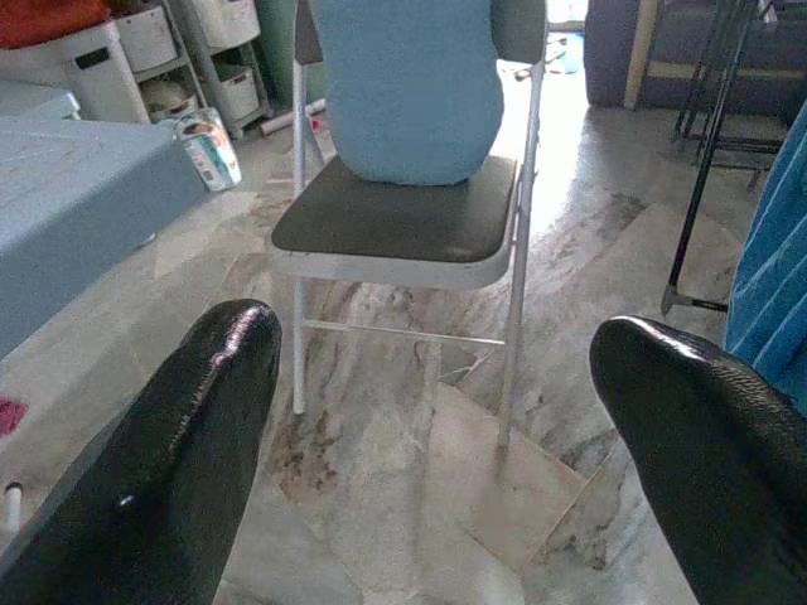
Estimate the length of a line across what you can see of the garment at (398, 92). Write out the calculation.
True span ~ 27.3 cm
Edge pixels: (328, 92), (501, 92)
Span in pixels = 501 - 328 = 173 px
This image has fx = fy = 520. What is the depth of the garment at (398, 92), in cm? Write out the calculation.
Distance = focal length * true span / span in pixels = 520 * 27.3 / 173 = 82.1 cm
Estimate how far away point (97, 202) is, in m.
0.283
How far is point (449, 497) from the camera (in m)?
0.879
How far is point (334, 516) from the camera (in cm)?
87.2
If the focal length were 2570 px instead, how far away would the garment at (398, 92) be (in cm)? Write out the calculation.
Distance = focal length * true span / span in pixels = 2570 * 27.3 / 173 = 405.6 cm
